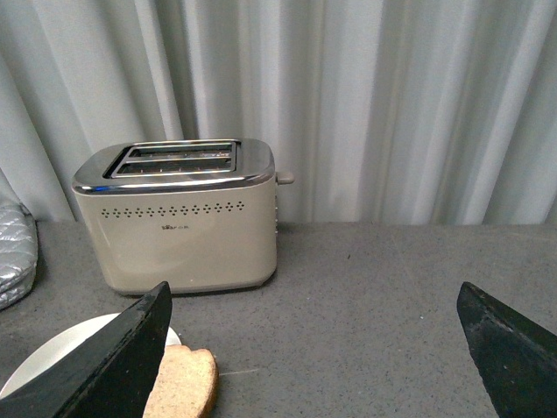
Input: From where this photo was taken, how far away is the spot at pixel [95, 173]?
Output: Approx. 42.6 centimetres.
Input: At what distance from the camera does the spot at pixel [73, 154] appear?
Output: Approx. 65.5 centimetres.
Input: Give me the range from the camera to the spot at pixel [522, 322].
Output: Approx. 7.9 centimetres.
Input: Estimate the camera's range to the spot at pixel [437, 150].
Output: Approx. 59.1 centimetres.
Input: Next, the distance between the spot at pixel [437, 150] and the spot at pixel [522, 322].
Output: Approx. 56.8 centimetres.
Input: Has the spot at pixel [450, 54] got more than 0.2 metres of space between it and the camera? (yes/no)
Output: Yes.
